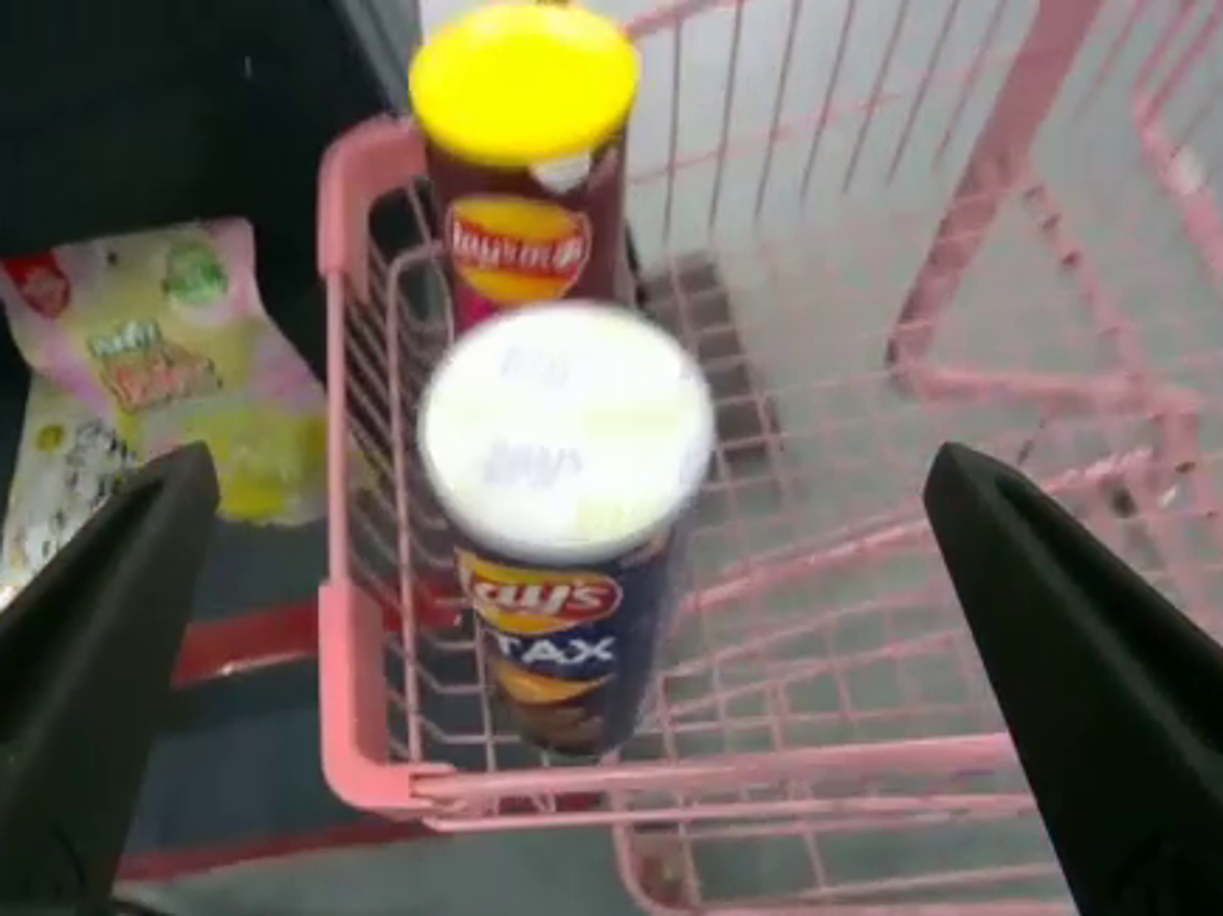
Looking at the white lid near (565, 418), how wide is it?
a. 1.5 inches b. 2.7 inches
b
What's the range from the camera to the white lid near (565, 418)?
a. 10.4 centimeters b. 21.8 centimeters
b
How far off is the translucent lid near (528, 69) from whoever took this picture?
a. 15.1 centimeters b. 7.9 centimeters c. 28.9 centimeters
c
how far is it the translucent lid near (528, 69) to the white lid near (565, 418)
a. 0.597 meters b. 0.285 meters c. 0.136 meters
c
